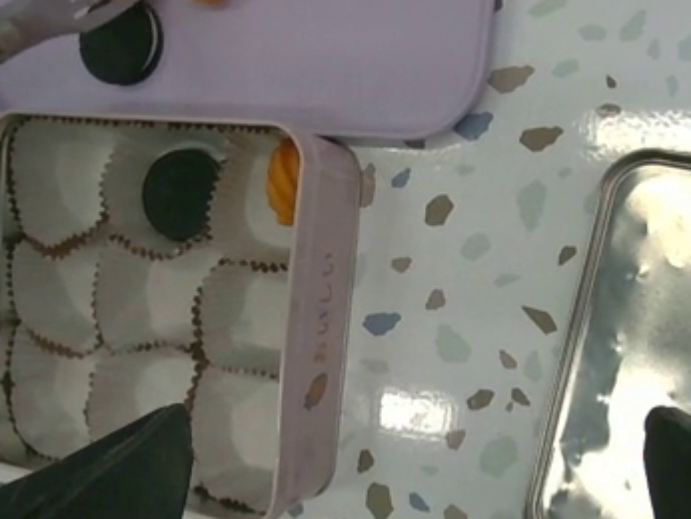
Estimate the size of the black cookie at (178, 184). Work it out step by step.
Physical span ≈ 4.6 cm
Edges: (167, 238), (187, 148)
Span in the image = √((187 − 167)² + (238 − 148)²) = 92 px
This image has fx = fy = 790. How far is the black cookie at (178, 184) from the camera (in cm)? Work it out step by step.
Depth = focal length × physical span / span in the image = 790 × 4.6 / 92 = 39.5 cm
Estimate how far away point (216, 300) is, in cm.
37.5
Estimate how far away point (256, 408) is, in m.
0.40
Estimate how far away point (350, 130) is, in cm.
37.8
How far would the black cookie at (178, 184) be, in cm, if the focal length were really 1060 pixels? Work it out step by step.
Depth = focal length × physical span / span in the image = 1060 × 4.6 / 92 = 53.0 cm
